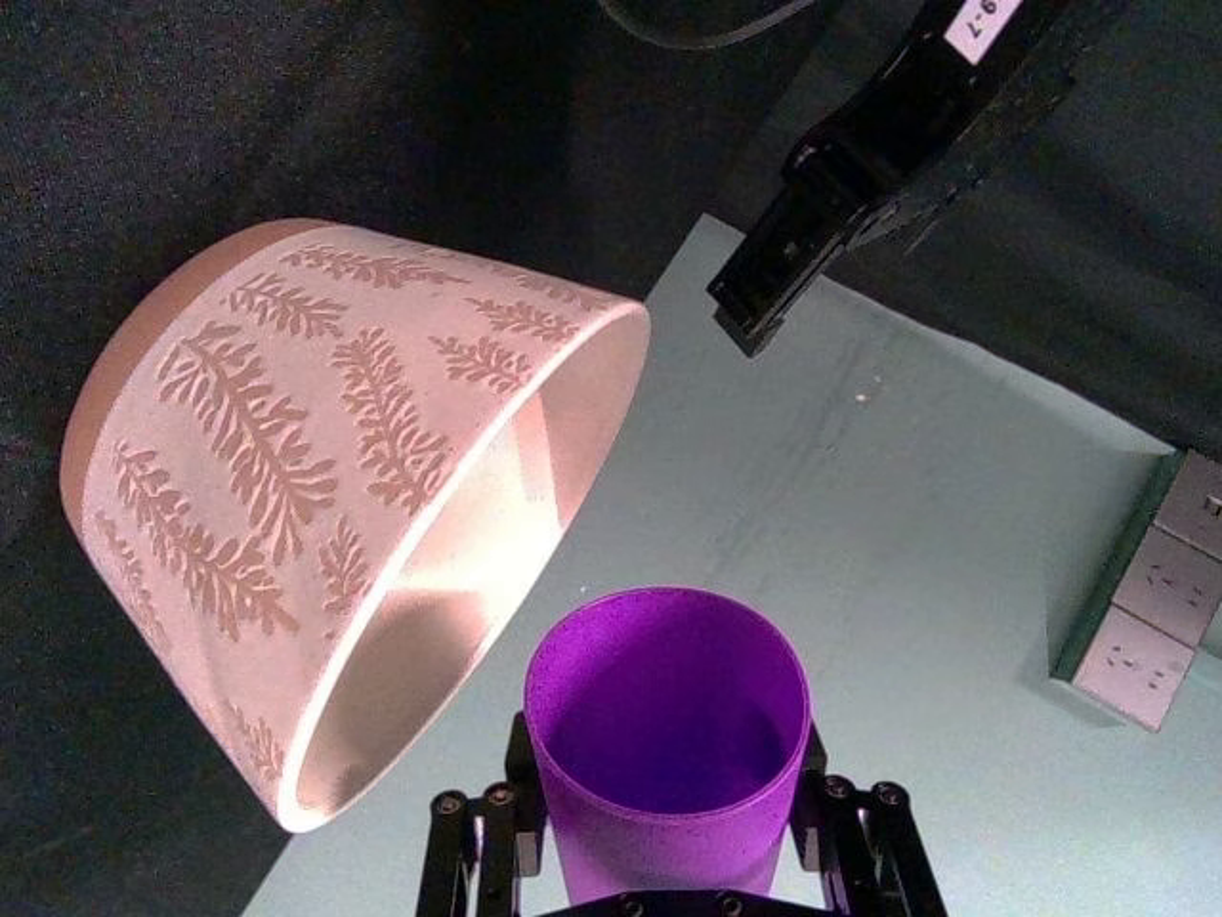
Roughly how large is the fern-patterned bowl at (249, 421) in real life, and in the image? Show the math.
Actual size ≈ 10.0 cm
Edge pixels: (170, 676), (469, 256)
Size in the image = √((469 - 170)² + (676 - 256)²) = 516 px
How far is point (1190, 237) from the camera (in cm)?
61.3
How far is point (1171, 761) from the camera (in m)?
0.716
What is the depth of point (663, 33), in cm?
17.8
